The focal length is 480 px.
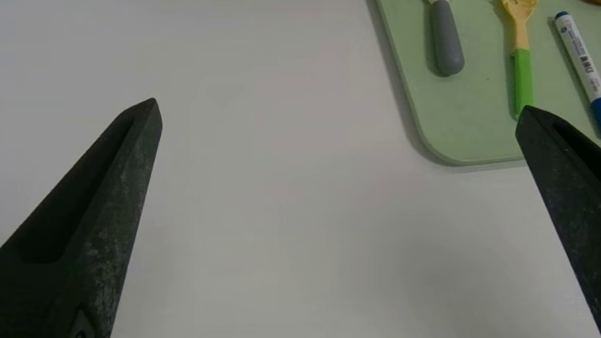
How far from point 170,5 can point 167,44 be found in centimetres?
4.5

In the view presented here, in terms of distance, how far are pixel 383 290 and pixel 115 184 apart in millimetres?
286

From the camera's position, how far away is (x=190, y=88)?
0.396 metres

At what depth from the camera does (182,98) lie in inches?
15.42

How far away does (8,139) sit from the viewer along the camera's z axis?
0.359 m

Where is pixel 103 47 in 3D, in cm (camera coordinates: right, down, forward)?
(-16.8, -10.4, 40.3)

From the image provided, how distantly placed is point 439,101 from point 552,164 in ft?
1.065

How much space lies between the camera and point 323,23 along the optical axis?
0.444 metres

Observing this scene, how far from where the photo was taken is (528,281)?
1.198ft

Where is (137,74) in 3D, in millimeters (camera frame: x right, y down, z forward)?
(-136, -80, 396)

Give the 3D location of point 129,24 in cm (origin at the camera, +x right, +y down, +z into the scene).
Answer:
(-15.1, -12.9, 41.6)

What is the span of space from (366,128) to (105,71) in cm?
22.3

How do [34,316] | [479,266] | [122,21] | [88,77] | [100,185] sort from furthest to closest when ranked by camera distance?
1. [122,21]
2. [88,77]
3. [479,266]
4. [100,185]
5. [34,316]

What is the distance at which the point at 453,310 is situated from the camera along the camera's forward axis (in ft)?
1.146

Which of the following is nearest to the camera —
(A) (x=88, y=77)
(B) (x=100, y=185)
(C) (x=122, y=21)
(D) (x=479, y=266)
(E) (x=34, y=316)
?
(E) (x=34, y=316)

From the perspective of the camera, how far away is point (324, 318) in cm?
33.5

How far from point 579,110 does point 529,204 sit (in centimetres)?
11.8

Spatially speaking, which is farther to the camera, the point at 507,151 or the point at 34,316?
the point at 507,151

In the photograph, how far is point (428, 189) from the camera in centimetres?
38.6

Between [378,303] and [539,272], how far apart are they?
0.130m

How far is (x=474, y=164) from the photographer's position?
397mm

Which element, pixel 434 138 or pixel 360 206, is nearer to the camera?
pixel 360 206

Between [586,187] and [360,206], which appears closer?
[586,187]
